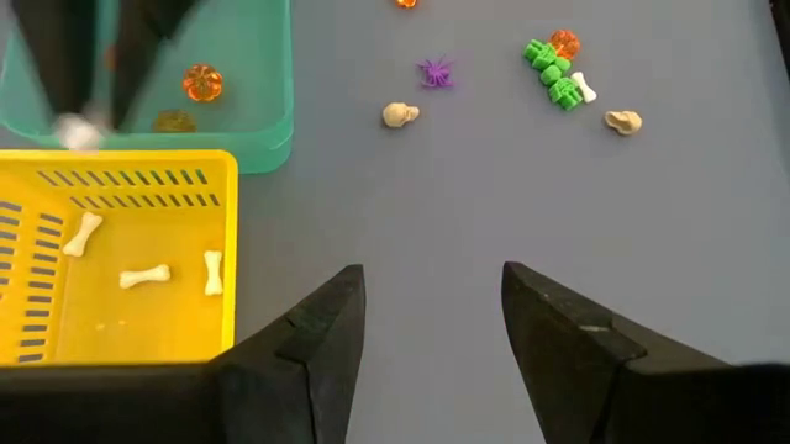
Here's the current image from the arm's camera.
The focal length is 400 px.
Question: An arrow in the image starts at the purple spider and ends at the bones. Ignoring vertical movement, which way does it point, right or left?
[1] right
[2] left
Answer: 2

Question: To slide the purple spider toward the bones, which way do I push it, right or left, from the camera's view?
[1] right
[2] left
Answer: 2

Question: If you faced the camera, which of your ears, left or right, would be farther from the yellow basket located at (125, 339)?
[1] right
[2] left
Answer: 2

Question: If you scatter-plot the objects' pixel coordinates on matplotlib's default y-up axes without inverting them, which of the bones or the purple spider is plotted lower?
[1] the bones
[2] the purple spider
Answer: 2

Question: Where should a robot be, right or left of the yellow basket located at (125, 339), to pull it away from the side edge of the picture it's nearest?
[1] right
[2] left
Answer: 1

